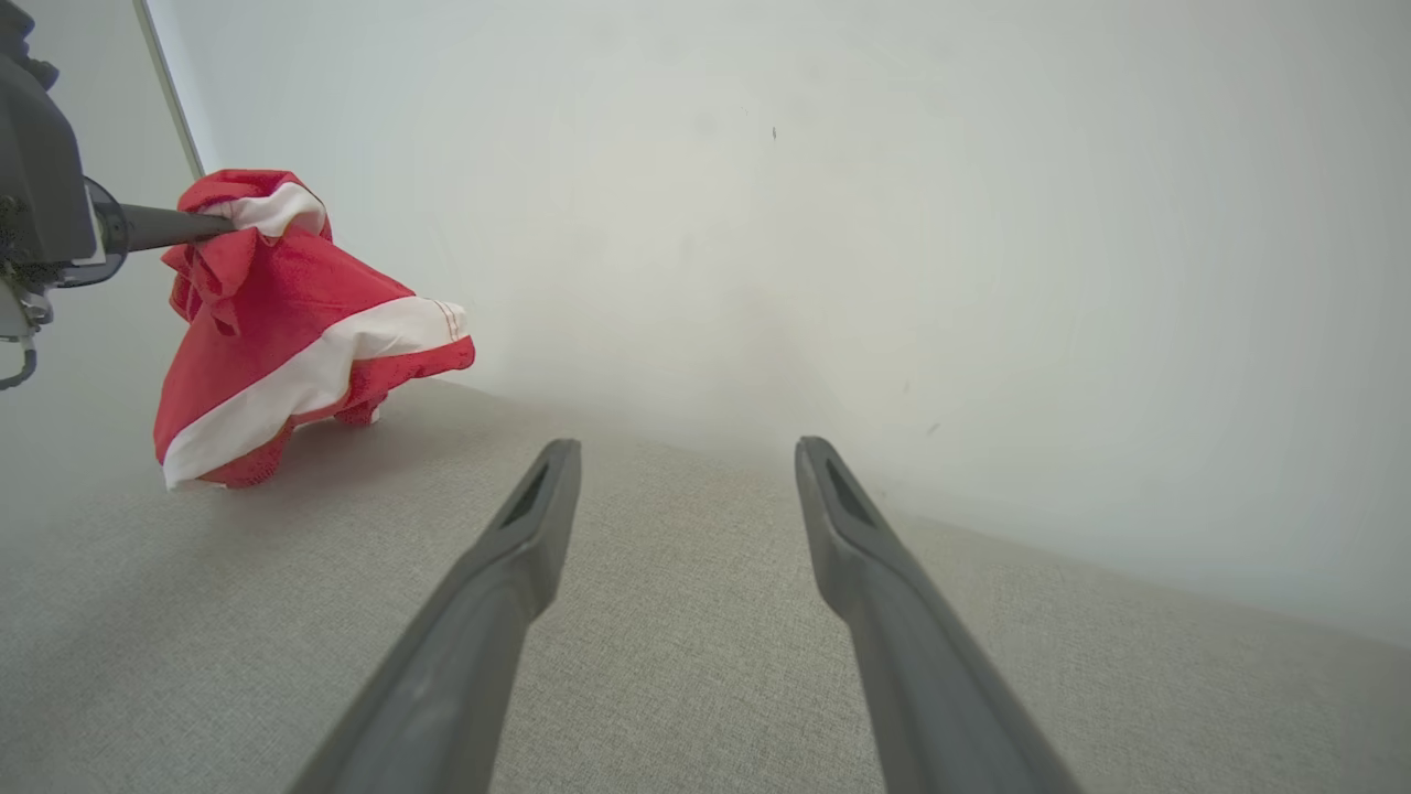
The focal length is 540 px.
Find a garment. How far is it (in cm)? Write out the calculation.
Pixel: (311, 334)
Opposite edges: (200, 181), (325, 417)
Size in pixels = √((325 − 200)² + (417 − 181)²) = 267 px
Real size ≈ 15.3 cm
Depth = focal length × real size / size in pixels = 540 × 15.3 / 267 = 30.9 cm
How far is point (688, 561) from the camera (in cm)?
32.7
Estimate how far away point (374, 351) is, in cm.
34.5
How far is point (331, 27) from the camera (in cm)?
60.8
